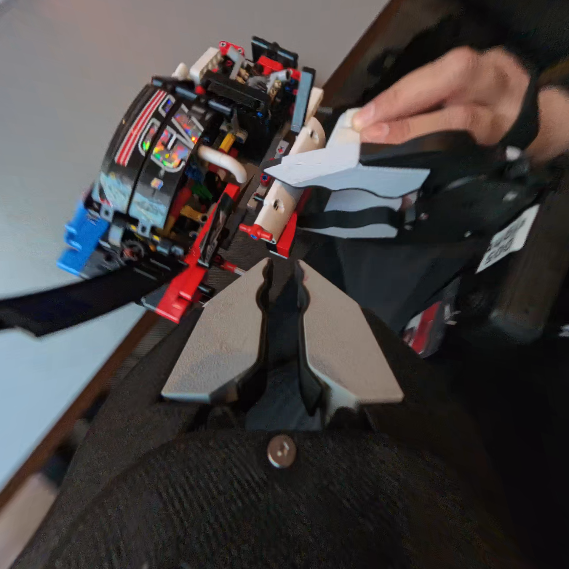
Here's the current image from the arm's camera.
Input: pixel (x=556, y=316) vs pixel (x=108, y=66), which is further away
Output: Pixel (x=108, y=66)
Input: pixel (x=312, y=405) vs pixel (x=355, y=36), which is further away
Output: Pixel (x=355, y=36)
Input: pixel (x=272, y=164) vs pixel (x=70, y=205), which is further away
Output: Pixel (x=70, y=205)
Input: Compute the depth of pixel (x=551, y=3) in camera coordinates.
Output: 0.552 m
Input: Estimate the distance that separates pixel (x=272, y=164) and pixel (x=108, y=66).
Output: 0.235 m
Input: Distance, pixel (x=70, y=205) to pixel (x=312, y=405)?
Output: 0.268 m
